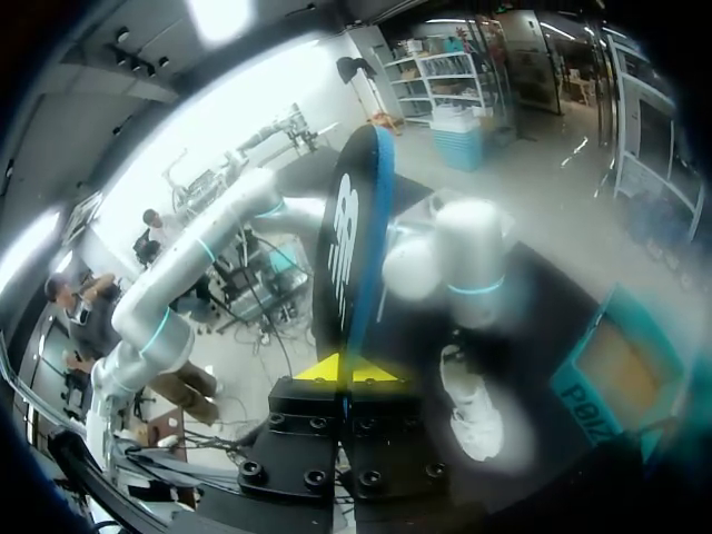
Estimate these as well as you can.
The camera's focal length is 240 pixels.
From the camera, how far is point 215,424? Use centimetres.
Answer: 147.4 cm
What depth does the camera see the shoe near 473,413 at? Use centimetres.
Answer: 37.5 cm
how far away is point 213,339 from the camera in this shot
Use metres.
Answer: 2.232 m
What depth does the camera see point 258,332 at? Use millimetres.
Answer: 2001 mm
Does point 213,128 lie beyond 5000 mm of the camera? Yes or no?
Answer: No
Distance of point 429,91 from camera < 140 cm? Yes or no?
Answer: No
